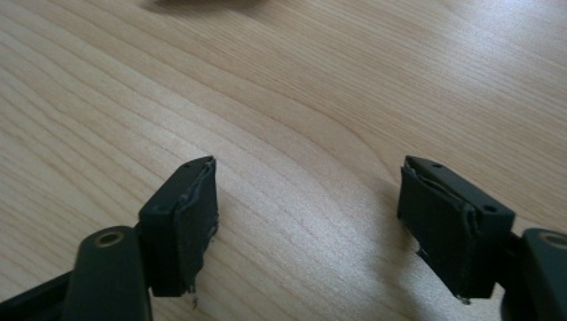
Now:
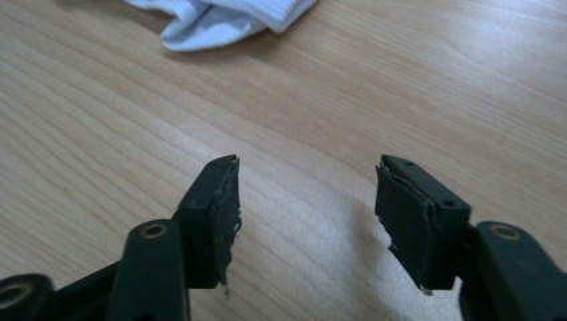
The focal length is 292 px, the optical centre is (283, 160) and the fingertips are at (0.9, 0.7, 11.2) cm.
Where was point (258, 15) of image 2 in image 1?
out of view
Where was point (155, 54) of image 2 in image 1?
[131, 4]
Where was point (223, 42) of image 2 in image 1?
out of view
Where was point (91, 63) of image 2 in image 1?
[58, 10]
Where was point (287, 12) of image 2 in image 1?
out of view
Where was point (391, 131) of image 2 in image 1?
[395, 95]
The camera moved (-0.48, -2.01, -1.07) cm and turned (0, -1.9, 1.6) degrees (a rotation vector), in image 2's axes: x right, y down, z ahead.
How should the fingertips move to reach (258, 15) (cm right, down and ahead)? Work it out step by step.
Match in image 1: out of view, so can't triangulate
Depth by eye ≈ 15.5 cm
Right of the camera = (x - centre x) * depth / focal length = (258 - 283) * 15.5 / 292 = -1.3 cm
Down from the camera = (y - centre y) * depth / focal length = (15 - 160) * 15.5 / 292 = -7.7 cm
From the fingertips = (right, down, depth) - fingertips = (-1.3, -7.7, 15.5) - (0.9, 0.7, 11.2) = (-2.2, -8.4, 4.3) cm
Between the fingers? no
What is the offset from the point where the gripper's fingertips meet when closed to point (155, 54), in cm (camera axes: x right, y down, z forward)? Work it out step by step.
Match in image 1: (131, 4)
Lens distortion: small
Without the rotation = (131, 4) rotated by (0, 1.9, -1.6) degrees = (139, 11)
Disparity in y = 11 - 54 = -43 px
Pixels from centre = 11 - 160 = -149 px
Depth = (focal length * move down - pixels from centre * move ahead) / disparity = (292 * (-2.01) - (-149) * (-1.07)) / (-43) = (-586.92 - 159.43) / (-43) = -746.35 / (-43) = 17.4 cm
Right of the camera = (x - centre x) * depth / focal length = (155 - 283) * 17.4 / 292 = -7.6 cm
Down from the camera = (y - centre y) * depth / focal length = (54 - 160) * 17.4 / 292 = -6.3 cm
From the fingertips = (right, down, depth) - fingertips = (-7.6, -6.3, 17.4) - (0.9, 0.7, 11.2) = (-8.5, -7.0, 6.2) cm
Between the fingers? no
